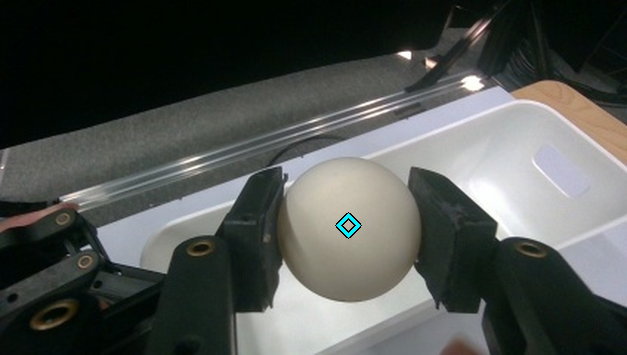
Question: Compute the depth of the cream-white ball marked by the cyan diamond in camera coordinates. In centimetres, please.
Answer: 8

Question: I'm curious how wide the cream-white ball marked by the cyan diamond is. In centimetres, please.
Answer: 4

